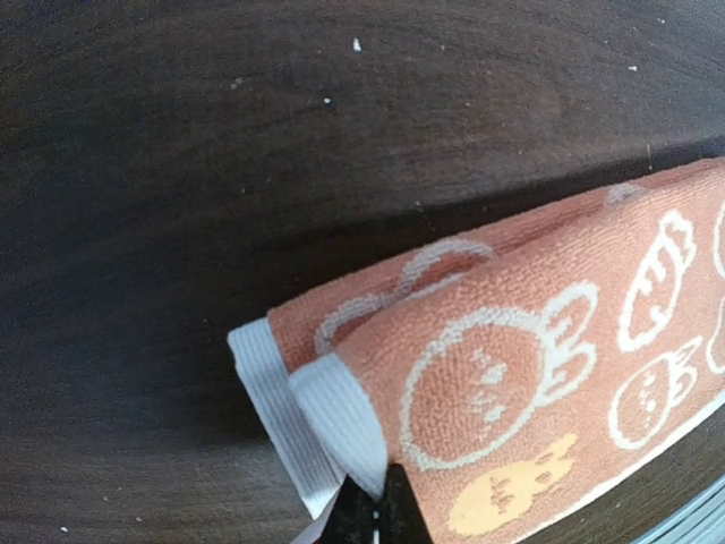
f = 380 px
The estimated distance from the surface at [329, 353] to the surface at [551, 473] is 10.3 centimeters.
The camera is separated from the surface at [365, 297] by 10.1 centimeters.
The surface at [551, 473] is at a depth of 12.6 centimeters.
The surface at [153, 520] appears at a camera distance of 11.9 centimeters.
